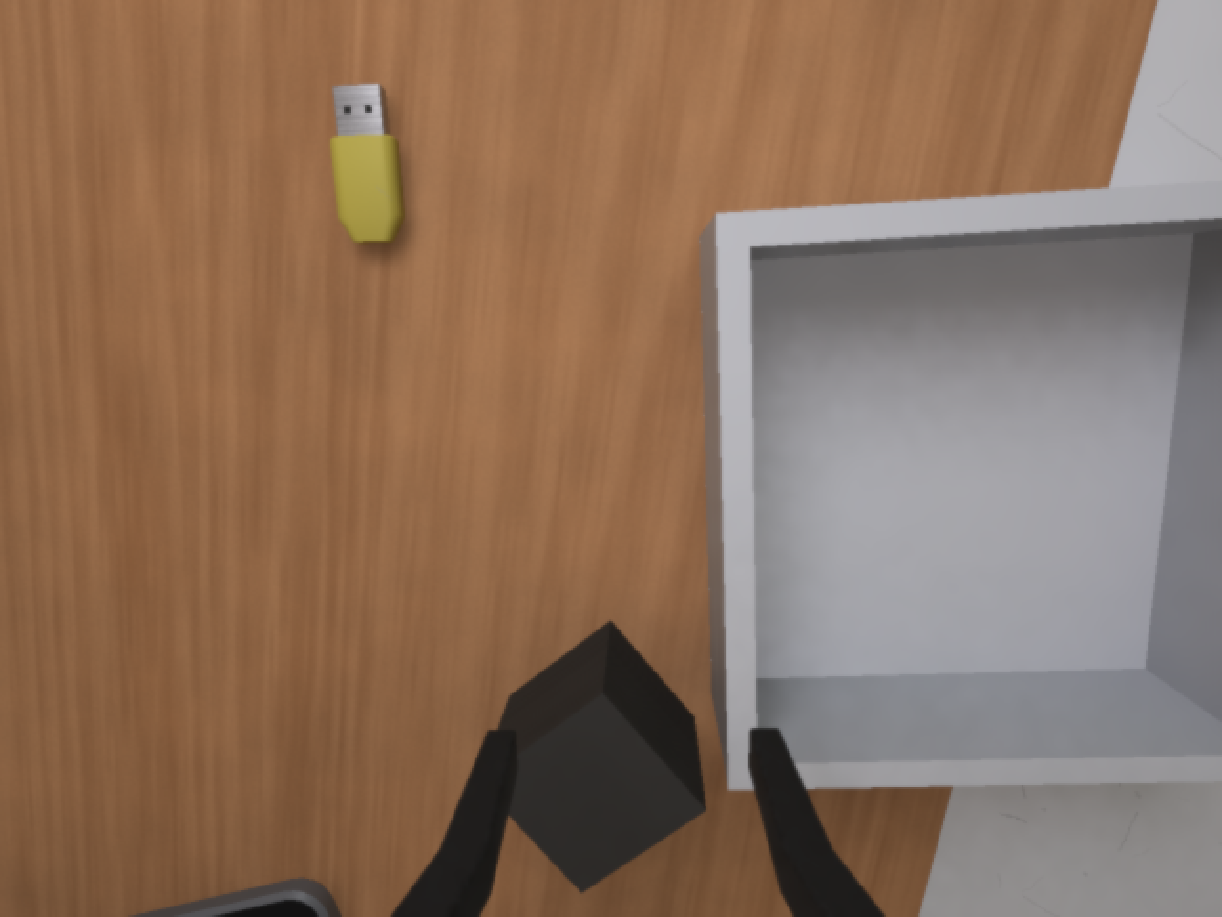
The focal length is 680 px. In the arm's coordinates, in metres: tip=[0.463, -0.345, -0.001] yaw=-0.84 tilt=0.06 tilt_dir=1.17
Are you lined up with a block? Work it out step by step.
Block: pixel (602, 759)
Going straight down, the gripper lands at: (636, 599)
Offset right in the image ≈ -0.009 m
Offset up in the image ≈ -0.023 m
Image right, in the arm's axes = (cos(yaw), sin(yaw)) = (cos(-0.84), sin(-0.84)) = (0.667, -0.745)
Image up, in the arm's axes = (-sin(yaw), cos(yaw)) = (0.745, 0.667)
Move = offset right × image right + offset up × image up = -0.009 × (0.667, -0.745) + (-0.023) × (0.745, 0.667) = (-0.023, -0.009) m
New position = tip + move = (0.463, -0.345) + (-0.023, -0.009) = (0.440, -0.354) m
Length of the move = √((-0.023)² + (-0.009)²) = 0.025 m
Lined up (within 0.02 m)? 0.025 ≥ 0.02, so no
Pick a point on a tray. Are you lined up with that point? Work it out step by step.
Tray: pixel (969, 488)
Going straight down, the gripper lands at: (636, 599)
Offset right in the image ≈ 0.091 m
Offset up in the image ≈ 0.034 m
Image right, in the arm's axes = (cos(yaw), sin(yaw)) = (cos(-0.84), sin(-0.84)) = (0.667, -0.745)
Image up, in the arm's axes = (-sin(yaw), cos(yaw)) = (0.745, 0.667)
Move = offset right × image right + offset up × image up = 0.091 × (0.667, -0.745) + 0.034 × (0.745, 0.667) = (0.086, -0.045) m
New position = tip + move = (0.463, -0.345) + (0.086, -0.045) = (0.549, -0.390) m
Length of the move = √(0.086² + (-0.045)²) = 0.097 m
Lined up (within 0.02 m)? 0.097 ≥ 0.02, so no
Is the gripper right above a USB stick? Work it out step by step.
USB stick: pixel (365, 165)
Going straight down, the gripper lands at: (636, 599)
Offset right in the image ≈ -0.067 m
Offset up in the image ≈ 0.120 m
Image right, in the arm's axes = (cos(yaw), sin(yaw)) = (cos(-0.84), sin(-0.84)) = (0.667, -0.745)
Image up, in the arm's axes = (-sin(yaw), cos(yaw)) = (0.745, 0.667)
Move = offset right × image right + offset up × image up = -0.067 × (0.667, -0.745) + 0.120 × (0.745, 0.667) = (0.045, 0.130) m
New position = tip + move = (0.463, -0.345) + (0.045, 0.130) = (0.508, -0.215) m
Length of the move = √(0.045² + 0.130²) = 0.138 m
Lined up (within 0.02 m)? 0.138 ≥ 0.02, so no
